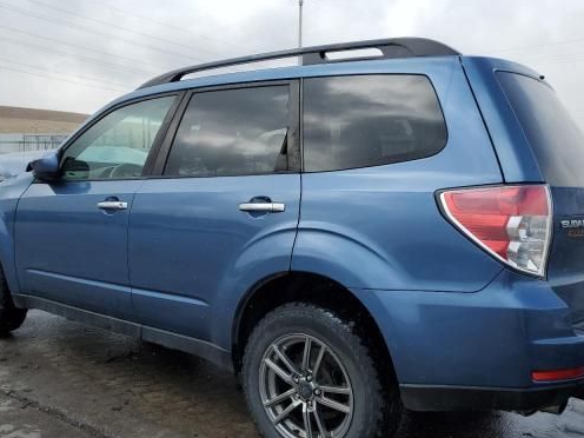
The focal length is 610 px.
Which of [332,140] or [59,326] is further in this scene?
[59,326]

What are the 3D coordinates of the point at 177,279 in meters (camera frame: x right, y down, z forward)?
(-0.59, 0.31, 3.12)

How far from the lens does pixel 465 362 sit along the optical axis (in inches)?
86.9

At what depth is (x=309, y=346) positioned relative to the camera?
103 inches

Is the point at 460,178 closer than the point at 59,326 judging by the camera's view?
Yes

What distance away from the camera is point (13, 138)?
38857 millimetres

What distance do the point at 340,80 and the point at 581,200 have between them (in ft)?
3.78

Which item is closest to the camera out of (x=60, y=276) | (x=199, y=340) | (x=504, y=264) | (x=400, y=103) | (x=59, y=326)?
(x=504, y=264)

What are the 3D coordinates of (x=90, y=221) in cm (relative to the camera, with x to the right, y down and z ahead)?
(-120, 2, 360)

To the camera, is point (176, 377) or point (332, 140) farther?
point (176, 377)

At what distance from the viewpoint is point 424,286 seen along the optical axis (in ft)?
7.45

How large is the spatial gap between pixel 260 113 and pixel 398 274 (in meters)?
1.20

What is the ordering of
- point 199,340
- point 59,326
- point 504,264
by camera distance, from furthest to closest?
1. point 59,326
2. point 199,340
3. point 504,264

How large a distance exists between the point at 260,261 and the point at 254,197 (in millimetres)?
313

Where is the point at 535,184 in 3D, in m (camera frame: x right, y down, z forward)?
(0.89, -0.13, 2.22)

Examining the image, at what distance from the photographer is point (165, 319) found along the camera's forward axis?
3.22m

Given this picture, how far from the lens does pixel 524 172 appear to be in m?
2.23

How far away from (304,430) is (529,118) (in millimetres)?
1644

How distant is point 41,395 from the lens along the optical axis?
351 centimetres

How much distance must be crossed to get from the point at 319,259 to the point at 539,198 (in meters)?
0.88

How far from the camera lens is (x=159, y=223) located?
3192 mm

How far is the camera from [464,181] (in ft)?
7.45

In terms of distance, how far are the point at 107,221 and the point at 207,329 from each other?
959mm
